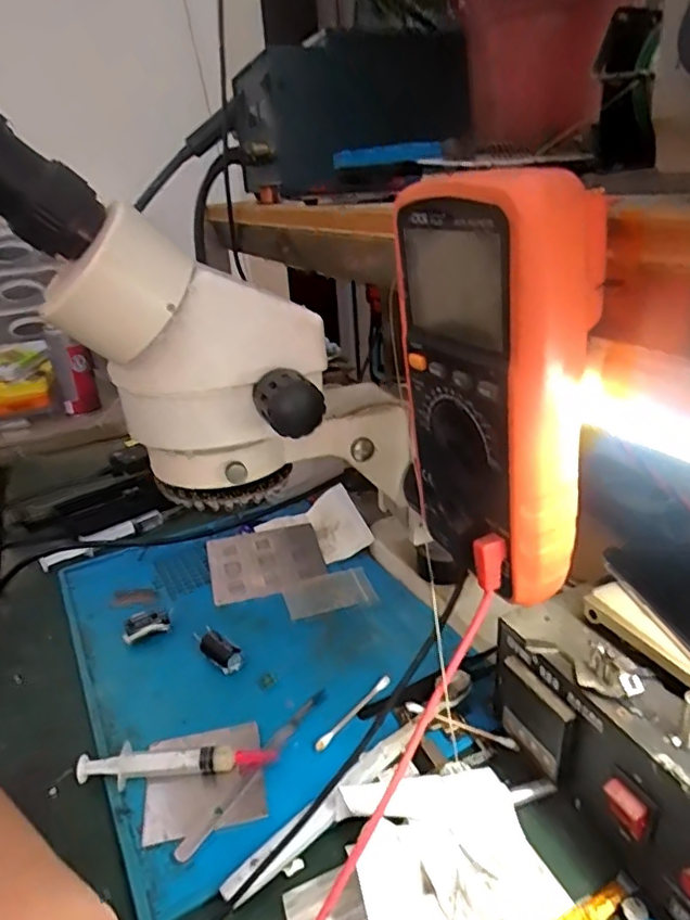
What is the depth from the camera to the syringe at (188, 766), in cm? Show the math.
Edges: (75, 776), (274, 750)
Actual size parallel to the image plane ≈ 11.8 cm
Apparent size = √((274 - 75)² + (776 - 750)²) = 201 px
Focal length ≈ 600 px
Depth = focal length · actual size / apparent size = 600 · 11.8 / 201 = 35.2 cm
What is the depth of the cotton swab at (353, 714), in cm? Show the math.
Edges: (389, 676), (315, 751)
Actual size parallel to the image plane ≈ 6.8 cm
Apparent size = √((389 - 315)² + (751 - 676)²) = 105 px
Depth = focal length · actual size / apparent size = 600 · 6.8 / 105 = 38.9 cm
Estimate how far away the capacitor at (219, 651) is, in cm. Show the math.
Edges: (196, 634), (238, 671)
Actual size parallel to the image plane ≈ 4.1 cm
Apparent size = √((238 - 196)² + (671 - 634)²) = 56 px
Depth = focal length · actual size / apparent size = 600 · 4.1 / 56 = 43.9 cm
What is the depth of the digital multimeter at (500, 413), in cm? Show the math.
Edges: (514, 170), (514, 604)
Actual size parallel to the image plane ≈ 18.9 cm
Apparent size = 604 - 170 = 434 px
Depth = focal length · actual size / apparent size = 600 · 18.9 / 434 = 26.1 cm
